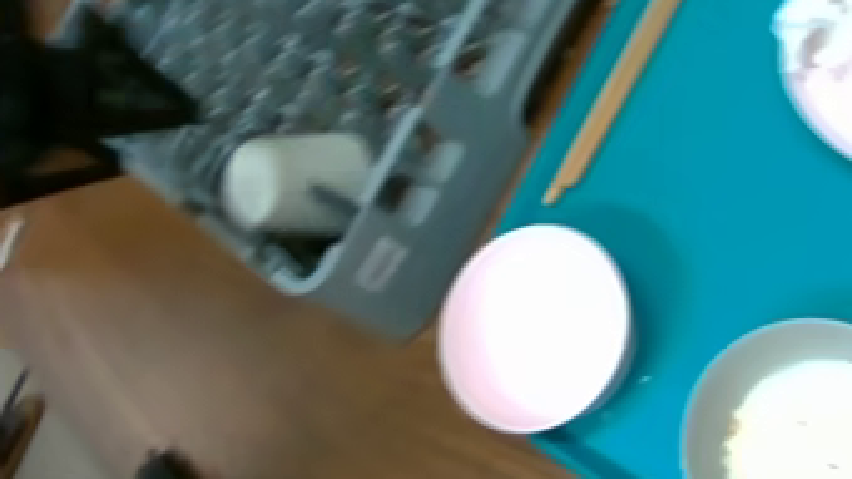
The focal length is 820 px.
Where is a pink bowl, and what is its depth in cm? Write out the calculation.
Pixel: (532, 334)
Opposite edges: (535, 226), (535, 430)
Apparent span = 430 − 226 = 204 px
True span ≈ 11.7 cm
Depth = focal length × true span / apparent span = 820 × 11.7 / 204 = 47.0 cm
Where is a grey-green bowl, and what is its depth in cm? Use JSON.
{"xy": [800, 339], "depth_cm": 39.9}
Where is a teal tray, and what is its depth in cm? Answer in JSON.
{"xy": [755, 234], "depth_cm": 46.1}
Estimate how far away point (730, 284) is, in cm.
45.9
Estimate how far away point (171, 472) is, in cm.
62.8
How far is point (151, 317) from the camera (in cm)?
73.4
